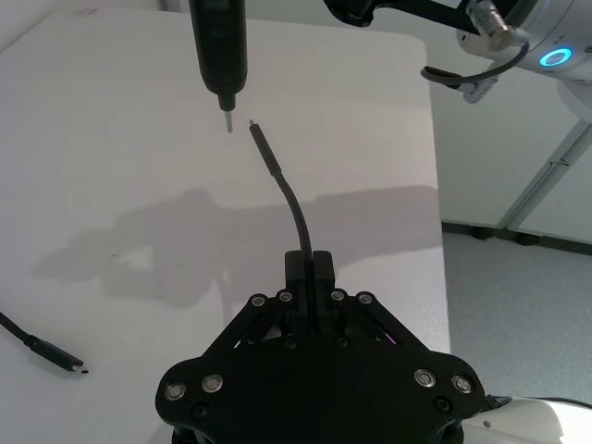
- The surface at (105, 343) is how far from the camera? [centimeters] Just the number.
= 22.2
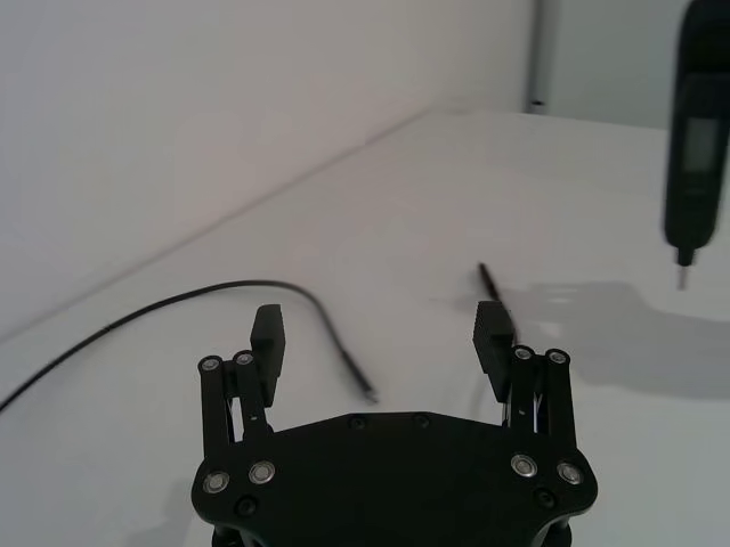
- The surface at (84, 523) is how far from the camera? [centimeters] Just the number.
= 23.5
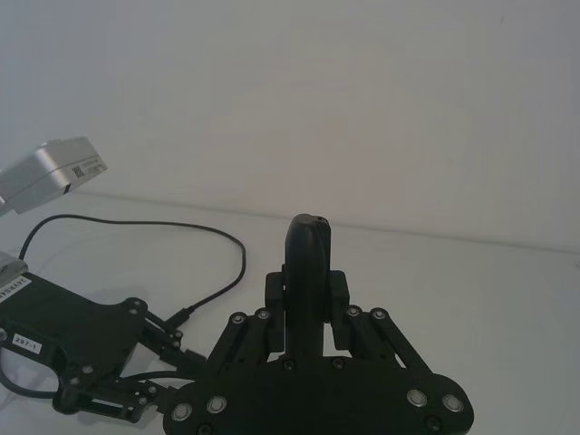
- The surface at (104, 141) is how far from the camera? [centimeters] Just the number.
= 57.0
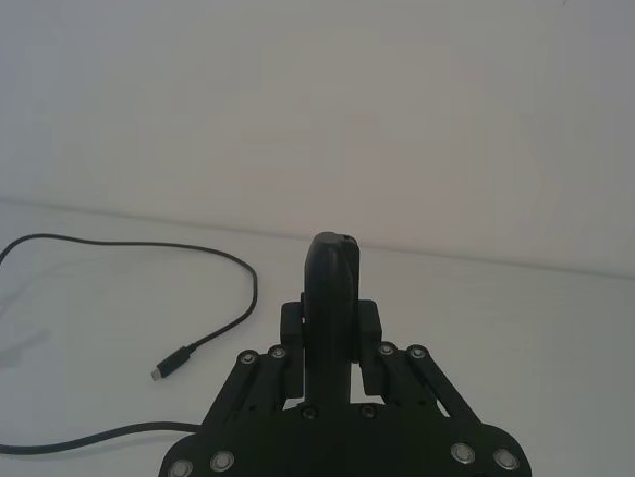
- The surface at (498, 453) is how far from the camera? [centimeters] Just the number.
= 10.2
